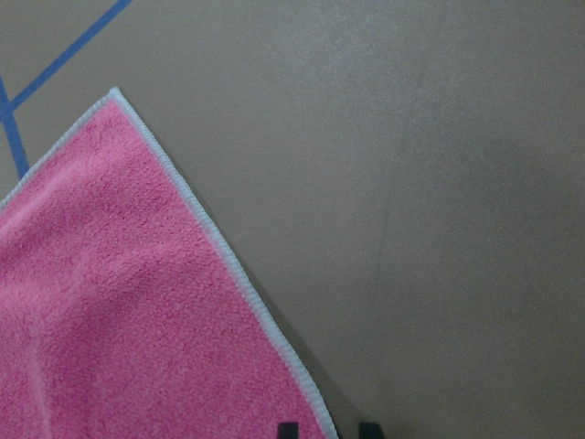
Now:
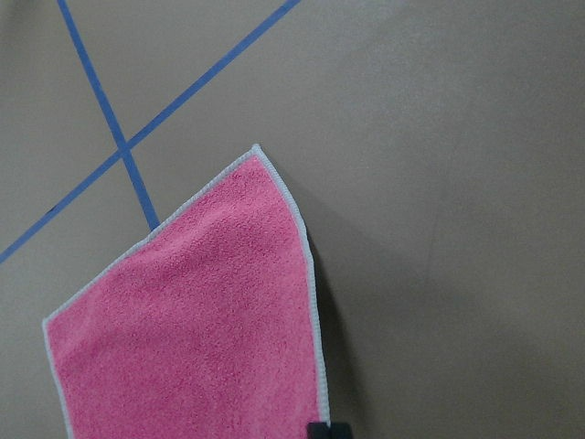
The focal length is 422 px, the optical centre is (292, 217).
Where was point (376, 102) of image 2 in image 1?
[314, 33]
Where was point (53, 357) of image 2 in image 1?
out of view
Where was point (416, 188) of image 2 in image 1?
[365, 142]
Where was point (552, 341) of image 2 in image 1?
[560, 354]
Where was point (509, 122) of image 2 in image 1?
[491, 46]
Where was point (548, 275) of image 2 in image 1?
[552, 256]
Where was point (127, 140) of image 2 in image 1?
[10, 100]
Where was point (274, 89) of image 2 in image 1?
[188, 25]
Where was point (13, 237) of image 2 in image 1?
out of view
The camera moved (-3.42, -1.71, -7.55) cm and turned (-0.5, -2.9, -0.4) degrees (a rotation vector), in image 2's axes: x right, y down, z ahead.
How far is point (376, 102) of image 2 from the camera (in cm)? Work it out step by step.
In image 1: (314, 33)
Lens distortion: small
With the camera's turn undone = (314, 33) rotated by (0.5, 2.9, 0.4) degrees = (337, 28)
Parallax in y = 28 − 102 = -74 px
Pixels from centre = 28 − 217 = -189 px
Depth = (focal length × move down − pixels from centre × move ahead) / parallax = (422 × (-1.71) − (-189) × (-7.55)) / (-74) = (-721.62 − 1426.95) / (-74) = -2148.57 / (-74) = 29.0 cm
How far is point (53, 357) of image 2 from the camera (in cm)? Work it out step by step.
In image 1: out of view, so can't triangulate
Estimated depth ≈ 34.6 cm
